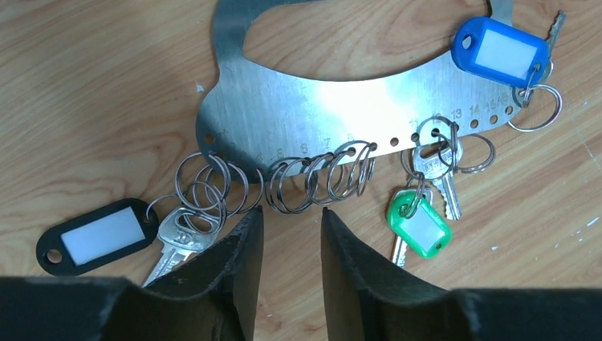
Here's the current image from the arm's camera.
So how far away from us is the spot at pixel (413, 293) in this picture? 7cm
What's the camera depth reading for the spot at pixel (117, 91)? 12cm
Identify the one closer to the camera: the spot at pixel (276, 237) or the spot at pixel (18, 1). The spot at pixel (18, 1)
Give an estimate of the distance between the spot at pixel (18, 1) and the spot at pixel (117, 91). 4cm
